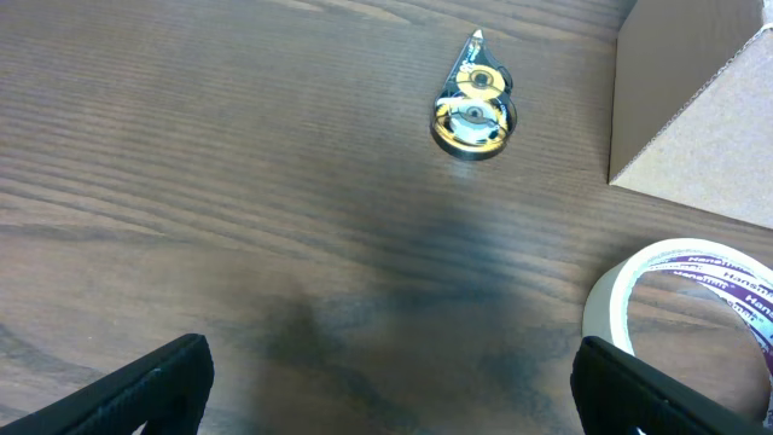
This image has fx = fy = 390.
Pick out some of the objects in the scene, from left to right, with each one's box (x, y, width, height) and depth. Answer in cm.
- white tape roll: [582, 238, 191, 147], 17.3 cm
- cardboard box: [610, 0, 163, 228], 15.5 cm

